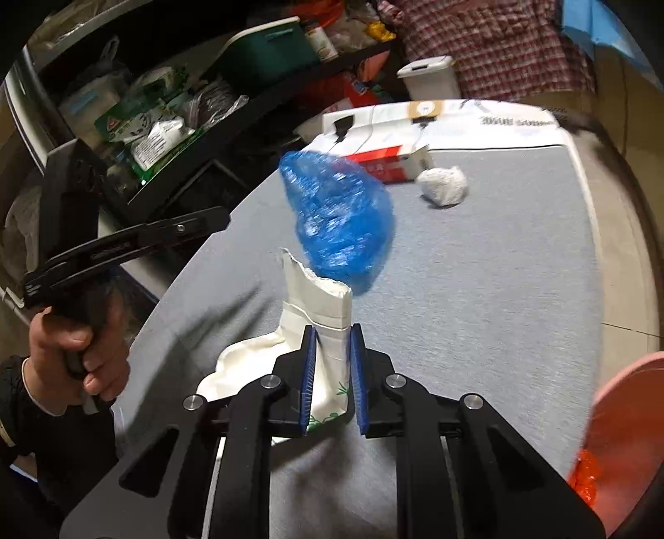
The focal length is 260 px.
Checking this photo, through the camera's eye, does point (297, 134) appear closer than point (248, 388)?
No

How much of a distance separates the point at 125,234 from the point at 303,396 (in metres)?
0.128

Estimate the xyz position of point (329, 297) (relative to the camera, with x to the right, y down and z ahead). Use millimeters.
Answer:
(-1, 12, 117)

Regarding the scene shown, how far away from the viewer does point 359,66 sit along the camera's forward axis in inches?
25.27

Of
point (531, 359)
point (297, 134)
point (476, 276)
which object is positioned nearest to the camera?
point (531, 359)

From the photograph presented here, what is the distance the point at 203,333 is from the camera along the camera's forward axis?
0.244 meters

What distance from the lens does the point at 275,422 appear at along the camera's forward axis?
63mm

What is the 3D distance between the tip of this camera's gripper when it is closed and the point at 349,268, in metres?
0.062

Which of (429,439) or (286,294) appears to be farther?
(286,294)

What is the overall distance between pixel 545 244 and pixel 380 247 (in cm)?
12.6

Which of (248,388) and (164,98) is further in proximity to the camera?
(164,98)

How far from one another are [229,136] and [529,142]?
448 millimetres

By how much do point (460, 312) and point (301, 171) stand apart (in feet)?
0.547

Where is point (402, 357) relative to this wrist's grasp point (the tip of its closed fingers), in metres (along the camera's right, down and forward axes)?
(0.041, 0.014, 0.011)

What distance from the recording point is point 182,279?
1.061 ft

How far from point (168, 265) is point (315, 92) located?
609 millimetres

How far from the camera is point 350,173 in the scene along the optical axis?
19.3 centimetres

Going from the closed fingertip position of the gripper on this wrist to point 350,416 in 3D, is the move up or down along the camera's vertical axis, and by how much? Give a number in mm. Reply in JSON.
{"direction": "down", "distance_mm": 48}

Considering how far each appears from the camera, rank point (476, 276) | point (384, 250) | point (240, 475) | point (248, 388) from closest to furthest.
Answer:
point (240, 475), point (248, 388), point (476, 276), point (384, 250)

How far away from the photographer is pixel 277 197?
363 mm

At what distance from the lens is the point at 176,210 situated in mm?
469

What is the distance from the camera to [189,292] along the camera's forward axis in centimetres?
30.8

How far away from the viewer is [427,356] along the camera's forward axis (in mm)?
133

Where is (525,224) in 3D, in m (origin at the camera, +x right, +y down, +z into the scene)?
(0.141, -0.034, 0.145)

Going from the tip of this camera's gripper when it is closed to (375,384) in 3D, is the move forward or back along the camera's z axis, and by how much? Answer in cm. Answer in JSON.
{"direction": "back", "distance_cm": 5.1}

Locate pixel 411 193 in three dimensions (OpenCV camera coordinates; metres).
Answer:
(0.079, -0.078, 0.236)

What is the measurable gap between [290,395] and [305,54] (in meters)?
0.723
